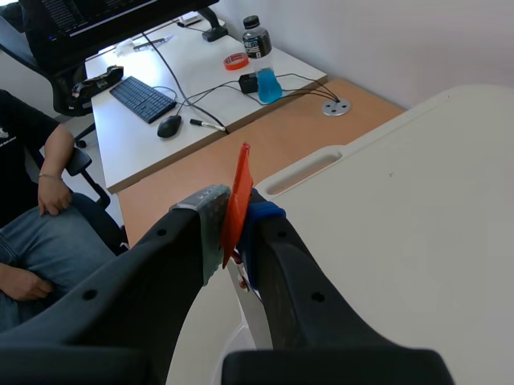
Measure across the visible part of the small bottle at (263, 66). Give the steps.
Actual span ≈ 22.8 cm
Opposite edges: (249, 16), (274, 100)
Apparent span = √((274 − 249)² + (100 − 16)²) = 88 px
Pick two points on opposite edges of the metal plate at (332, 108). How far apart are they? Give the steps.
Actual span ≈ 7.3 cm
Opposite edges: (322, 107), (350, 107)
Apparent span = 350 − 322 = 28 px
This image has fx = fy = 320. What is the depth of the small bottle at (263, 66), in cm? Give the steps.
Distance from the camera = focal length × actual span ÷ apparent span = 320 × 22.8 ÷ 88 = 82.9 cm
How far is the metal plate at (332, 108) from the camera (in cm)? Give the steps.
Distance from the camera = focal length × actual span ÷ apparent span = 320 × 7.3 ÷ 28 = 83.4 cm
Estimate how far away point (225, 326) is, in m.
0.28
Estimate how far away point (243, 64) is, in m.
1.12
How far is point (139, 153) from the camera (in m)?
0.90
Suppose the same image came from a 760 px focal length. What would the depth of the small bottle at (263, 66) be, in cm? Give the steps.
Distance from the camera = focal length × actual span ÷ apparent span = 760 × 22.8 ÷ 88 = 196.9 cm
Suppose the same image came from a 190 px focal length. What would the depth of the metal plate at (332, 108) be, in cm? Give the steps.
Distance from the camera = focal length × actual span ÷ apparent span = 190 × 7.3 ÷ 28 = 49.5 cm
